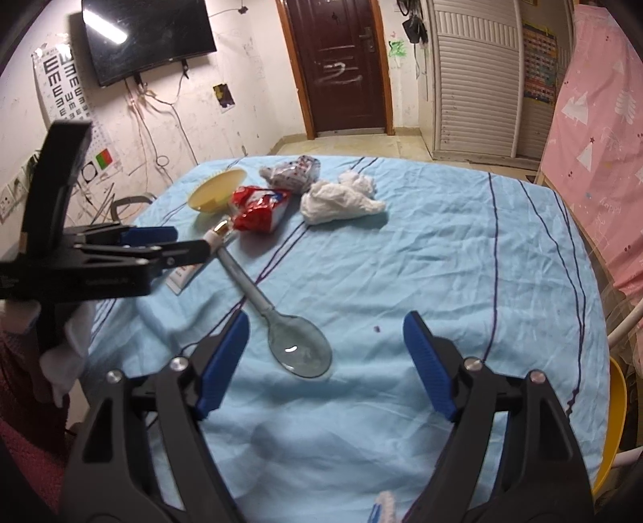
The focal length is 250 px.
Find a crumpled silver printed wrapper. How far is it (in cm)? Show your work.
Position in the image: (291, 173)
Edge pixels: (268, 185), (320, 169)
Size in pixels = √((320 - 268)² + (185 - 169)²) = 54 px
Actual size ≈ 5.6 cm
Depth = focal length × actual size / size in pixels = 250 × 5.6 / 54 = 25.9 cm
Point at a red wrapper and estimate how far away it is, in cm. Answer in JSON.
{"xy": [259, 211], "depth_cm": 20.6}
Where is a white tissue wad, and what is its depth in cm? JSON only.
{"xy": [338, 197], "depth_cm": 21.0}
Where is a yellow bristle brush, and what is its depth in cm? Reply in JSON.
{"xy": [217, 189], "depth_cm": 25.1}
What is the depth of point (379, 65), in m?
1.786
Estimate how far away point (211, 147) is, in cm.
140.9
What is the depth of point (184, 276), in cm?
19.3
